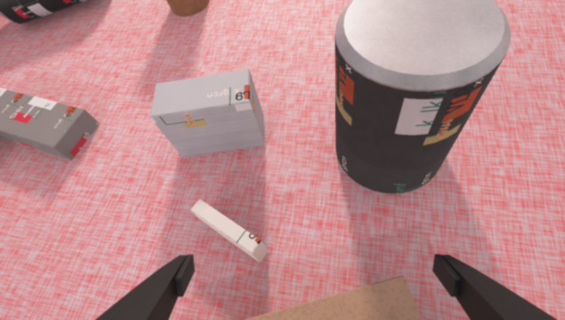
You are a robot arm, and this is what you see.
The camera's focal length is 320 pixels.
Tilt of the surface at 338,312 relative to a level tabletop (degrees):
0°
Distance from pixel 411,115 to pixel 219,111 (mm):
123 millimetres
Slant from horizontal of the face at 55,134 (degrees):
0°
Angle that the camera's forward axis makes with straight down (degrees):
31°
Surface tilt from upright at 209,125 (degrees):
0°
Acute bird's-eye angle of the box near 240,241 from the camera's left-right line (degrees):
35°
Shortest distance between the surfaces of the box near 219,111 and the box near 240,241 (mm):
50 millimetres
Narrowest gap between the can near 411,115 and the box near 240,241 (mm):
75 millimetres
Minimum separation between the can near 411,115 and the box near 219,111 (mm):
55 millimetres
